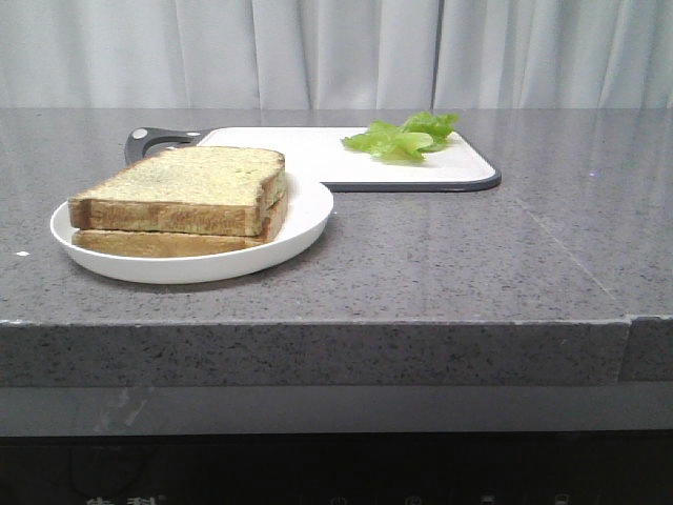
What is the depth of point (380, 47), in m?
0.823
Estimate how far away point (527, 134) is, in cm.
85.6
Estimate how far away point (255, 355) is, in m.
0.266
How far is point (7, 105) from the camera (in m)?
0.849
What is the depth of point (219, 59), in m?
0.815
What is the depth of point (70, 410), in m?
0.302
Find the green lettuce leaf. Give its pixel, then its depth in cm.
(408, 141), 48.4 cm
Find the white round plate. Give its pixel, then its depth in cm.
(309, 206), 39.8 cm
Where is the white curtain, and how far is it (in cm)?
(56, 55), 81.8 cm
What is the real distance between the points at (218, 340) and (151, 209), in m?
0.092
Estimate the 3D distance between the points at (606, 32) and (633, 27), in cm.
5.0
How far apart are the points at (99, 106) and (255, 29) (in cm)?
29.2
